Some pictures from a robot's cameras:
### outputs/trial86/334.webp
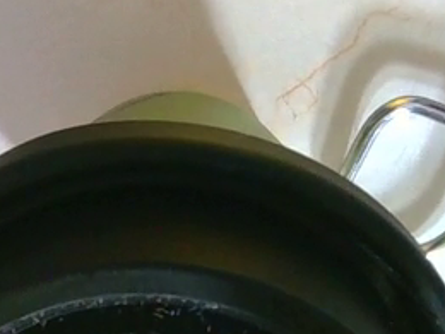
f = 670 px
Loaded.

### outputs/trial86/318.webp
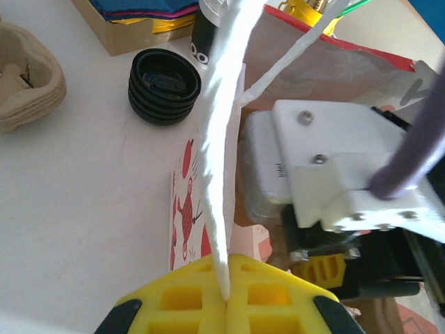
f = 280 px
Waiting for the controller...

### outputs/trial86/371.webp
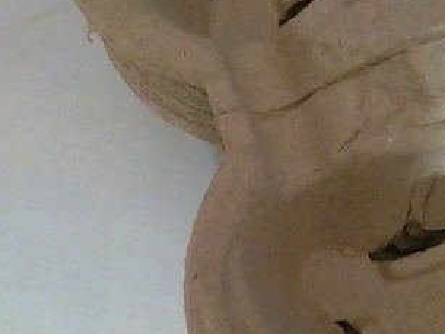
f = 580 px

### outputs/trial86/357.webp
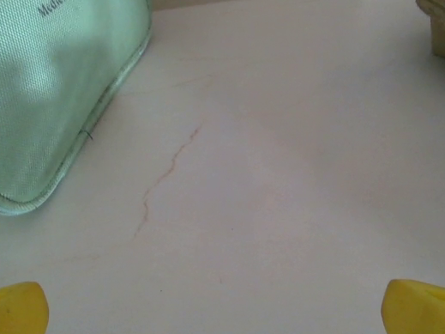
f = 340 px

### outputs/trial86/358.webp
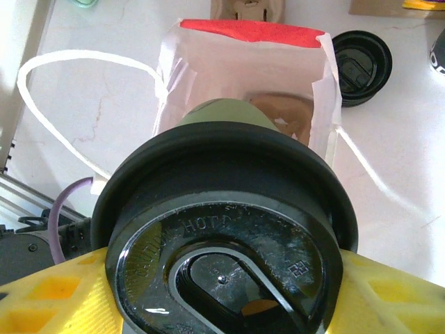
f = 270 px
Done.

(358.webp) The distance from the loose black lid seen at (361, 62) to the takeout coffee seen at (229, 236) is 376 millimeters.
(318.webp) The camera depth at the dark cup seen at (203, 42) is 407 millimeters.
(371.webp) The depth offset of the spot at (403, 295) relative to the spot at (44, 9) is -77 millimeters.
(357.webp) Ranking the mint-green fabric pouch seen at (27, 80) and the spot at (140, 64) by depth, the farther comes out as the spot at (140, 64).
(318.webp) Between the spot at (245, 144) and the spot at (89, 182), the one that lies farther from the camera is the spot at (89, 182).
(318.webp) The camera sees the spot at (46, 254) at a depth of 280 millimeters.
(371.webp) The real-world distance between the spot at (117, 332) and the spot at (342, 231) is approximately 79 millimeters.
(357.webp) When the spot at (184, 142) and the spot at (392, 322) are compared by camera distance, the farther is the spot at (184, 142).
